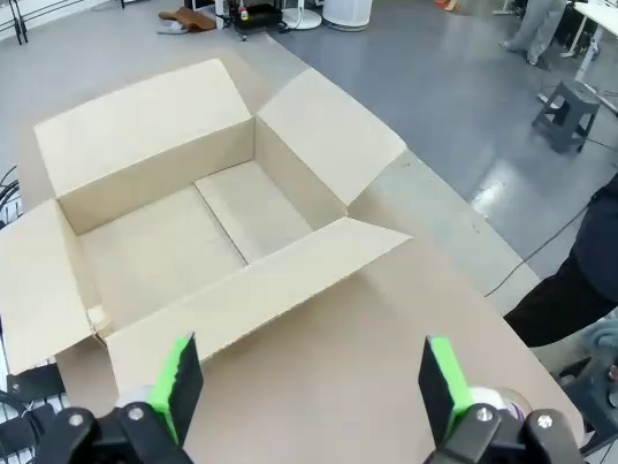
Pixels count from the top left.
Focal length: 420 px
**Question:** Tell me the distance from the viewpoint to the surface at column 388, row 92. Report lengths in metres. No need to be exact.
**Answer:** 2.4 m

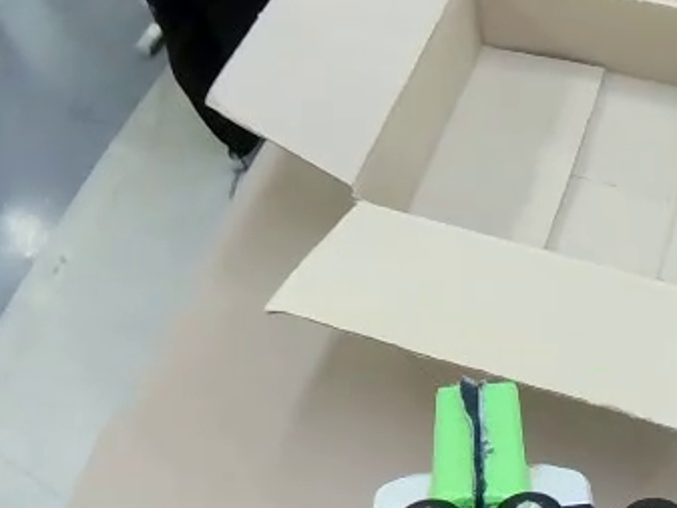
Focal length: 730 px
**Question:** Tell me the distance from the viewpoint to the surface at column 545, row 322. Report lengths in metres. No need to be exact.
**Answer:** 0.4 m

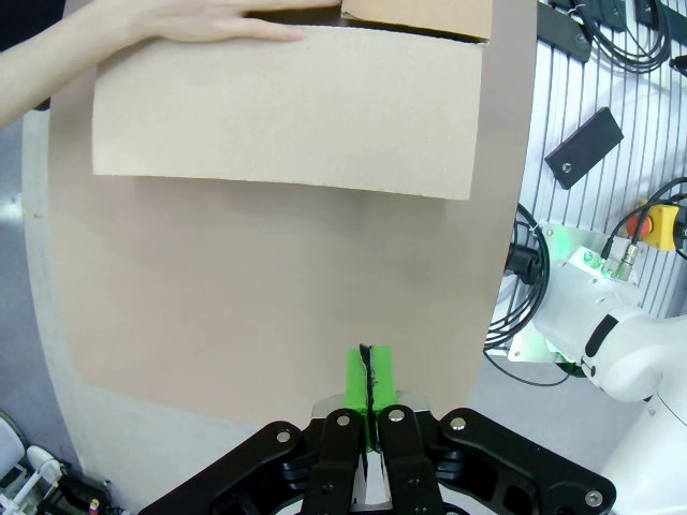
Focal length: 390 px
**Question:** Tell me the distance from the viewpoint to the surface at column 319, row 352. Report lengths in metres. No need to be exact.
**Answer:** 0.4 m

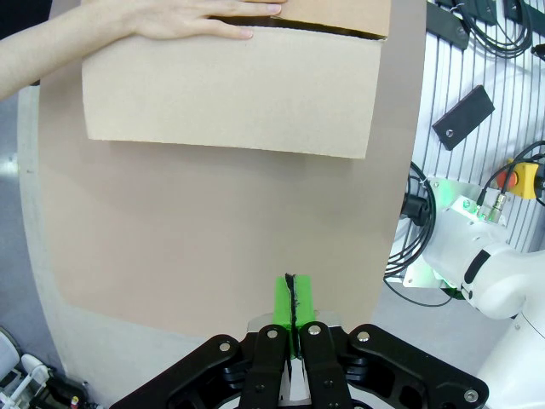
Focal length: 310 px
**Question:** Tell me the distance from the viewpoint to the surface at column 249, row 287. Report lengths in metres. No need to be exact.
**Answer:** 0.4 m

